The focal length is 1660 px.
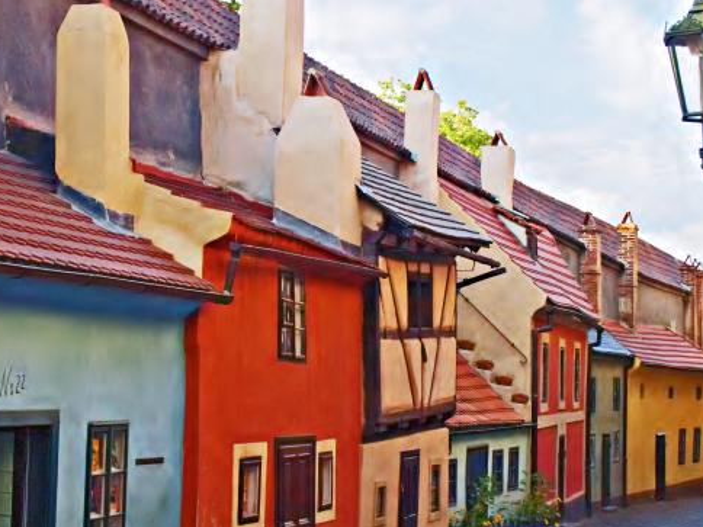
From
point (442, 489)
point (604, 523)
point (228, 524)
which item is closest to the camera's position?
point (228, 524)

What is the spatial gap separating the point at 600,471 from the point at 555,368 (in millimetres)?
7413

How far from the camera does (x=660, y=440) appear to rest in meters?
45.8

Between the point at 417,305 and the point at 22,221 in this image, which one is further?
the point at 417,305

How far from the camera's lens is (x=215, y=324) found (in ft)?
50.9

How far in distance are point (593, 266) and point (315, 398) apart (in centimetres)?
2446

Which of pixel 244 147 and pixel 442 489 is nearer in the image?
pixel 244 147

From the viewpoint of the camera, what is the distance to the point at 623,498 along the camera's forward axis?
41691mm

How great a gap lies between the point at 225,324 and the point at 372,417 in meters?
4.75

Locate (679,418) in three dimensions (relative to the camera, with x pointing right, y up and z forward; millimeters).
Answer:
(9484, -4500, 48140)

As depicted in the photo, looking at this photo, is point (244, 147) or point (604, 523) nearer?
point (244, 147)

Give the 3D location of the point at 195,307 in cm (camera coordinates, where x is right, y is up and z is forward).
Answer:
(-140, -39, 1494)

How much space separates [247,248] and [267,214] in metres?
3.91

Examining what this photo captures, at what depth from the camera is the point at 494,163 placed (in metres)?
34.6

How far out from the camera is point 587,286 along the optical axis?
41.8 m

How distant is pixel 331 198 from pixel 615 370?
76.4ft

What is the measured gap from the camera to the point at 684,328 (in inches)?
2110

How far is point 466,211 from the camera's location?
29.3 meters

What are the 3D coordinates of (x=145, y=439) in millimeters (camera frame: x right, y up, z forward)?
(-1770, -1514, 14350)

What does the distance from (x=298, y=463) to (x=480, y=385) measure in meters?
12.9

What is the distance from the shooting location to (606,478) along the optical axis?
133 ft

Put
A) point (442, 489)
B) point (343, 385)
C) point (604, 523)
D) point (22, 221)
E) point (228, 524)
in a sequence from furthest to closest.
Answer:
point (604, 523), point (442, 489), point (343, 385), point (228, 524), point (22, 221)

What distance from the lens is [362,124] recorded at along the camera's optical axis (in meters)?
25.0
